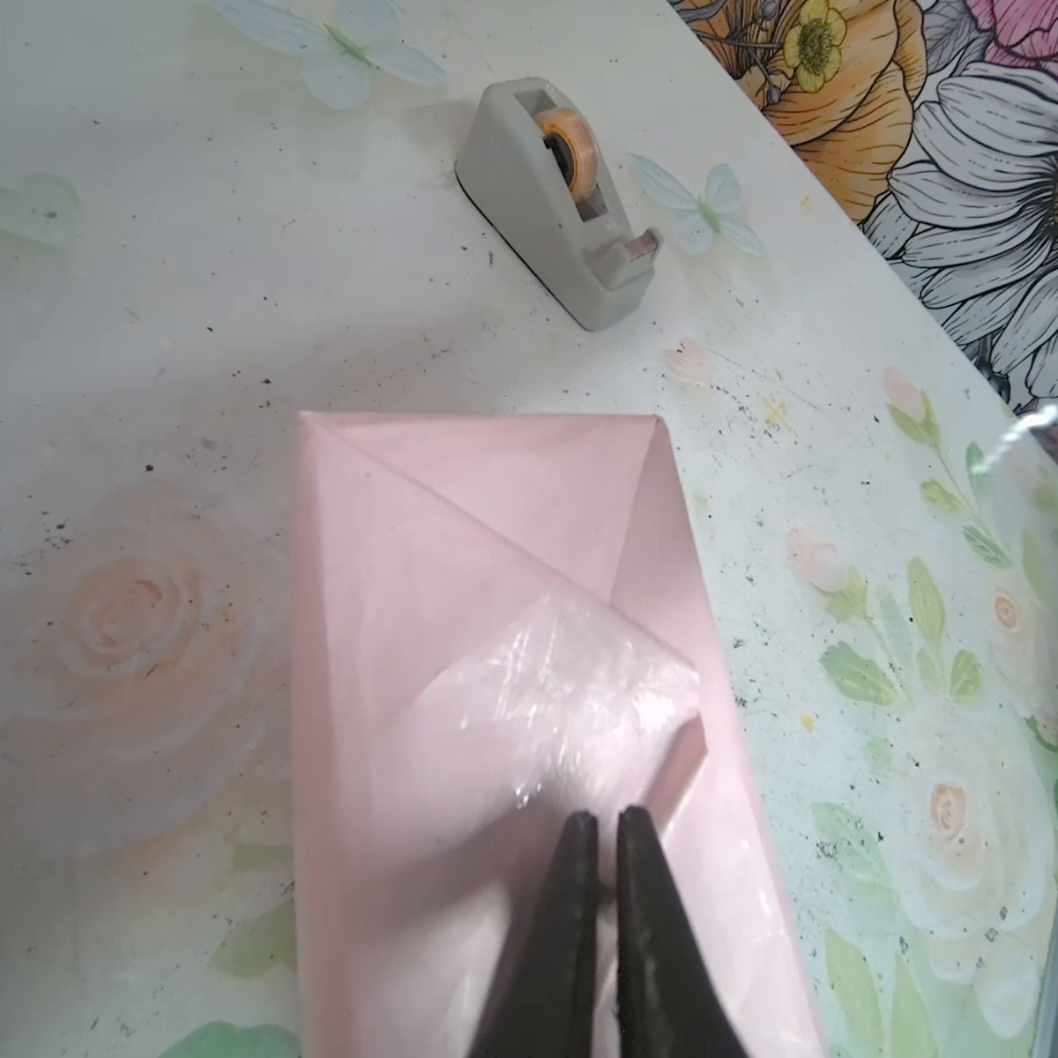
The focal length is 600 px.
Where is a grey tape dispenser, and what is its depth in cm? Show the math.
Pixel: (563, 201)
Endpoints: (506, 242), (603, 165)
Apparent size = sqrt((603 - 506)^2 + (242 - 165)^2) = 124 px
True size: about 6.3 cm
Distance = focal length * true size / apparent size = 600 * 6.3 / 124 = 30.5 cm
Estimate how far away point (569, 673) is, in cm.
10.5
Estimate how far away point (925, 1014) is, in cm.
26.0
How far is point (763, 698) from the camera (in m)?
0.286
